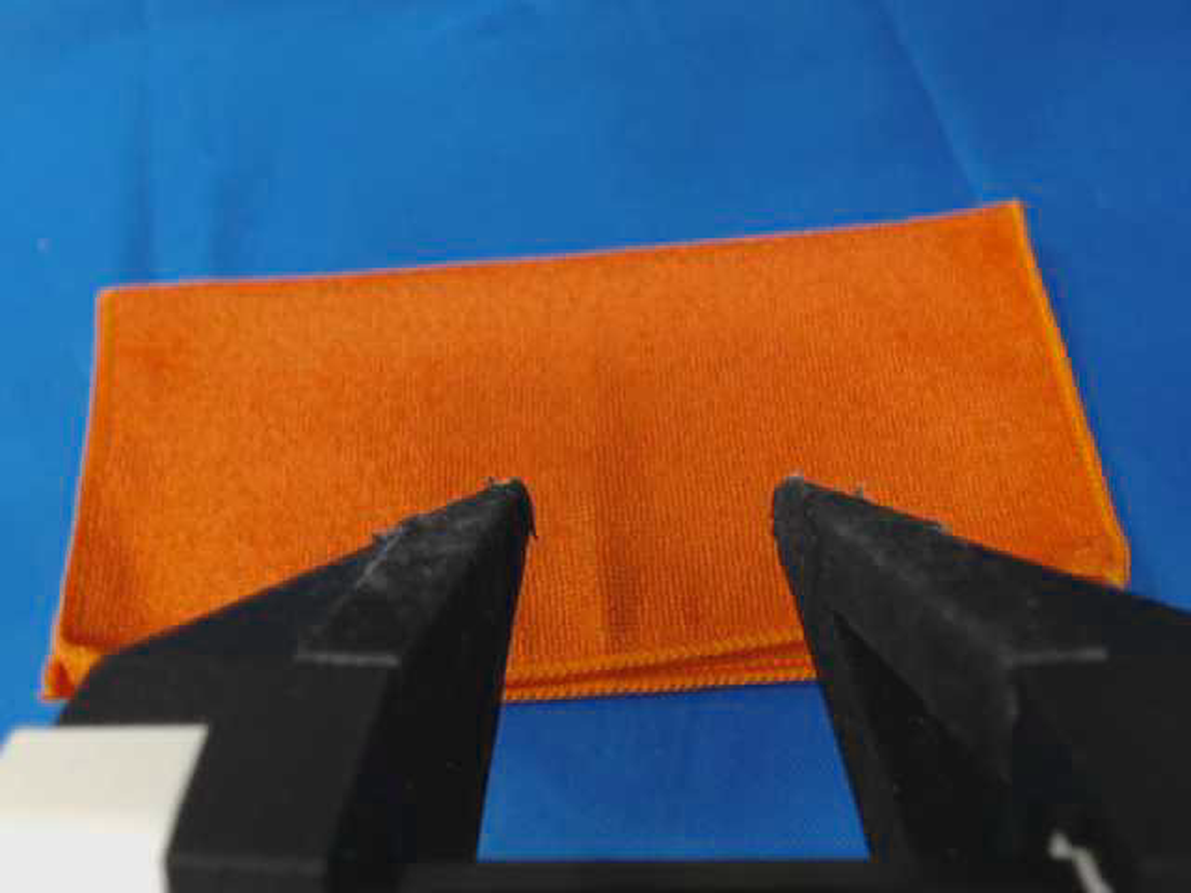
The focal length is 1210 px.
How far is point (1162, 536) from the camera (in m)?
0.335
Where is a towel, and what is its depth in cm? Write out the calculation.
Position in the image: (579, 449)
Edge pixels: (76, 520), (1085, 425)
Size in the image = √((1085 - 76)² + (520 - 425)²) = 1013 px
Actual size ≈ 28.9 cm
Depth = focal length × actual size / size in the image = 1210 × 28.9 / 1013 = 34.5 cm
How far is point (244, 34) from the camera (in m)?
0.464
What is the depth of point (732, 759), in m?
0.305
